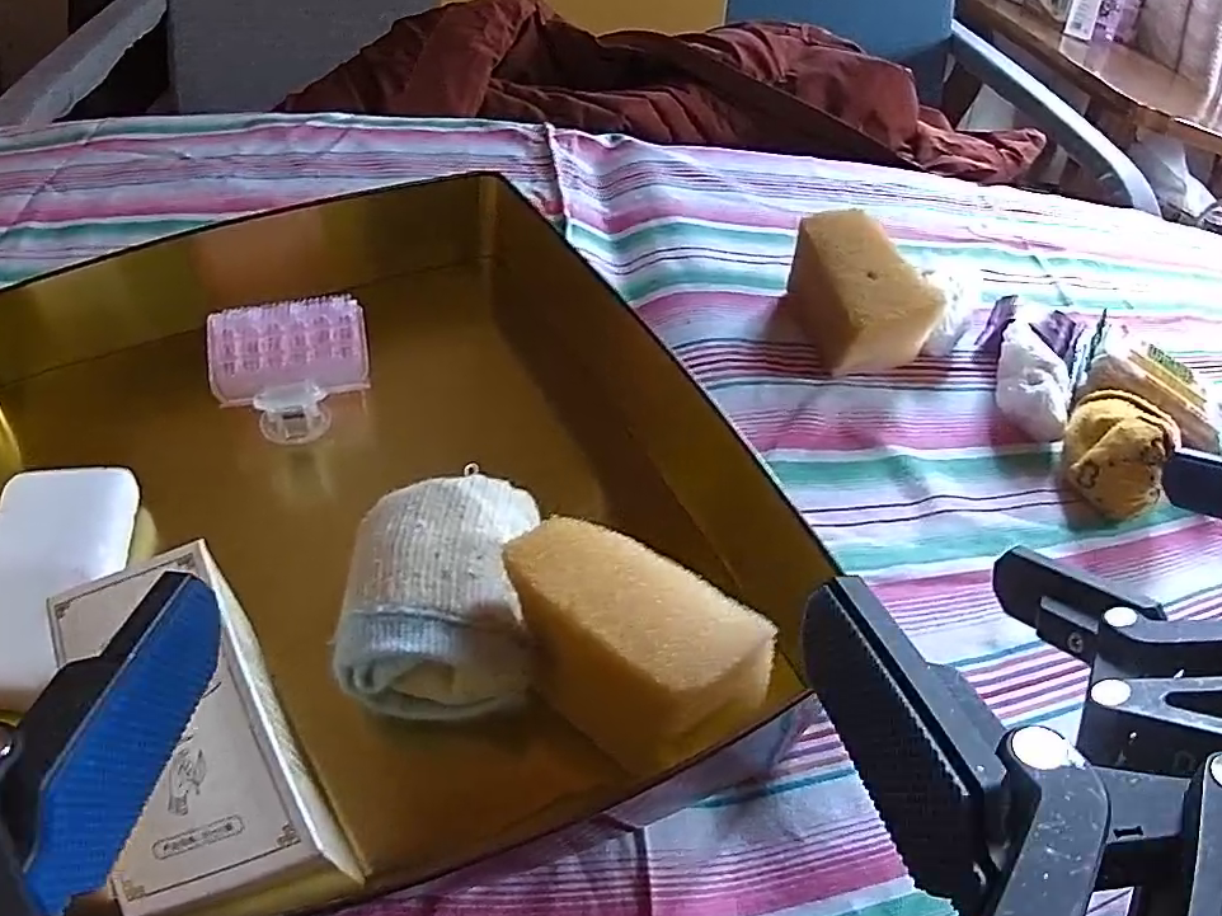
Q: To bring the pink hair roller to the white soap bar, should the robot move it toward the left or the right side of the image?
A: left
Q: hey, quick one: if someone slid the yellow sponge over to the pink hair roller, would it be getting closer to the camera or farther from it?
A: farther
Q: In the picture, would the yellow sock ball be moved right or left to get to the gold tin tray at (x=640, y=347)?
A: left
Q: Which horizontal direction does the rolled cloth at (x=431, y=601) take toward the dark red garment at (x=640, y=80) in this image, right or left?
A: right
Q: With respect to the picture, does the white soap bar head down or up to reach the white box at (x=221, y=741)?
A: down
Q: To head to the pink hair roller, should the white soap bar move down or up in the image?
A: up
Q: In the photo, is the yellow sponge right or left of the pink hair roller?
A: right
